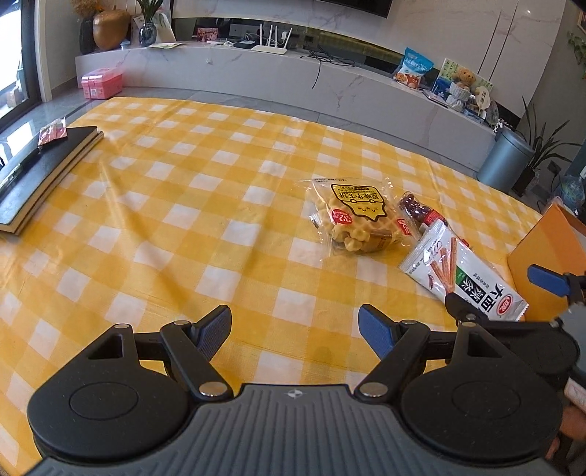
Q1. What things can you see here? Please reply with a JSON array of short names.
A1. ["checked tablecloth", "clear packet with a yellow and black label", "white packet", "dark red packet", "cardboard box", "black gripper", "potted plant", "pink box", "blue packet", "small plush toy", "dark flat item at the left edge of the table"]

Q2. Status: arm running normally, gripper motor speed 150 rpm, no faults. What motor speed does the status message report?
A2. 150 rpm

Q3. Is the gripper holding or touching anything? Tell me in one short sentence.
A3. The gripper on the right is touching a white packet.

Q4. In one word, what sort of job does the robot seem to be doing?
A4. Packing

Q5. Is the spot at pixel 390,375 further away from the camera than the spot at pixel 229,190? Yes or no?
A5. No

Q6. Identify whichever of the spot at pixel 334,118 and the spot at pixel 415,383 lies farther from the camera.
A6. The spot at pixel 334,118

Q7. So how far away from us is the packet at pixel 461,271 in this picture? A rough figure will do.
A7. ~0.23 m

